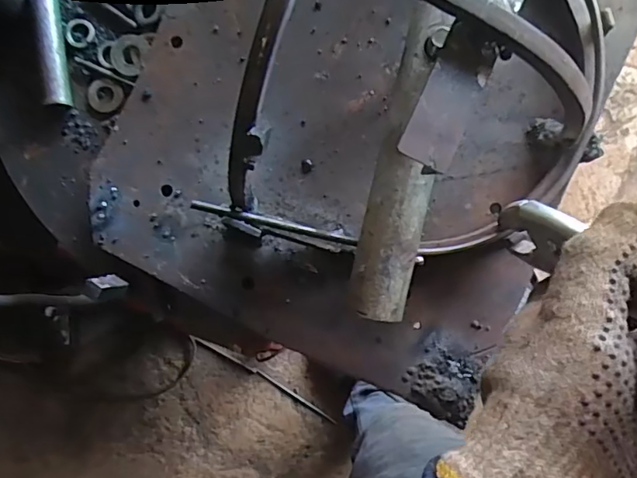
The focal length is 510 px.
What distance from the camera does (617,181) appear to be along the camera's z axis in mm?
1183

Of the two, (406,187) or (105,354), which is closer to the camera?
(406,187)

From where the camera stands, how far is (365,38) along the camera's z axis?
33.2cm

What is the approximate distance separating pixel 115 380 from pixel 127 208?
0.941 meters

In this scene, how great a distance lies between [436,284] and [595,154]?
120mm

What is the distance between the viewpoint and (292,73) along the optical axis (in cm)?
33.1

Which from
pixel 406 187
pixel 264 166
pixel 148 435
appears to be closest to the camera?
pixel 406 187

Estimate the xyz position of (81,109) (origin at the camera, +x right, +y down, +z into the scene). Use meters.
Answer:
(-0.164, -0.090, 0.355)

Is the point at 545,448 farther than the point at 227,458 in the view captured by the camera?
No

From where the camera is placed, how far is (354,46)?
0.332m

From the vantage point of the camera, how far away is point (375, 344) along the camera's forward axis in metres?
0.321

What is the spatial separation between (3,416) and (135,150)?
110.6 cm

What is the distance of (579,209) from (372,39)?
1000 millimetres

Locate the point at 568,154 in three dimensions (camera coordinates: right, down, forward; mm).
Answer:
(148, -50, 309)

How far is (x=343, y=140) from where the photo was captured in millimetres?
329

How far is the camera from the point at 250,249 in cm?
32.5

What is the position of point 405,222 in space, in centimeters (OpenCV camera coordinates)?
(4.6, -0.9, 27.2)

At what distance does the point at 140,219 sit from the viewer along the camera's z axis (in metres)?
0.329

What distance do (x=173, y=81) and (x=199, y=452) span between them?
0.990 meters

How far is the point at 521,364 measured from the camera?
20.6cm

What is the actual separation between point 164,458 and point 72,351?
0.308 m

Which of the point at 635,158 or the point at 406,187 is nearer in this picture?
the point at 406,187

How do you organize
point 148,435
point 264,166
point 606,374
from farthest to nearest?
point 148,435 → point 264,166 → point 606,374
